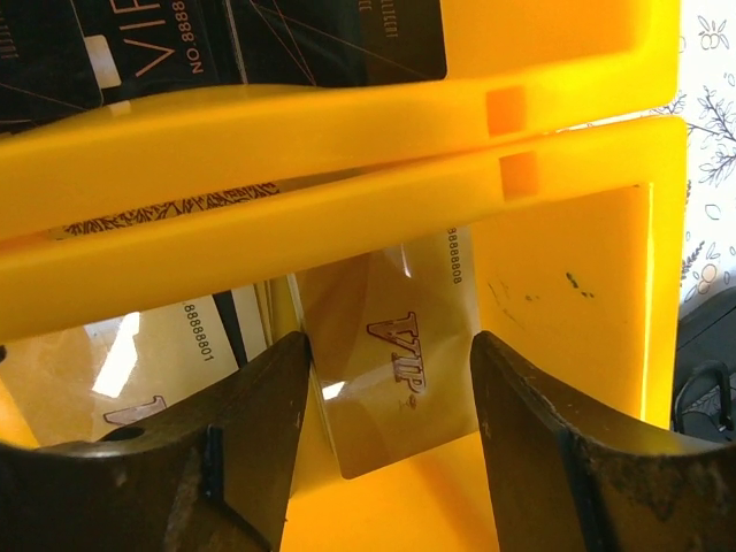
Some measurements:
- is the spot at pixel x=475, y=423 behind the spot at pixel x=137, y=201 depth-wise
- yes
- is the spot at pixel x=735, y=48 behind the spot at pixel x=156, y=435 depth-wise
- yes
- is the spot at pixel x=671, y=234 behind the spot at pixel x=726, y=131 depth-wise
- no
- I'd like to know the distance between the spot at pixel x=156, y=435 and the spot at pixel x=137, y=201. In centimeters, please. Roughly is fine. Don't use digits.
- three centimetres
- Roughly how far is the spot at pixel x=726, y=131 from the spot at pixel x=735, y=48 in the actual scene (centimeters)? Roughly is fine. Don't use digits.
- three centimetres
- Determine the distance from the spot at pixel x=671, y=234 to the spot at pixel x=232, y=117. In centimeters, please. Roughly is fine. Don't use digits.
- eight centimetres
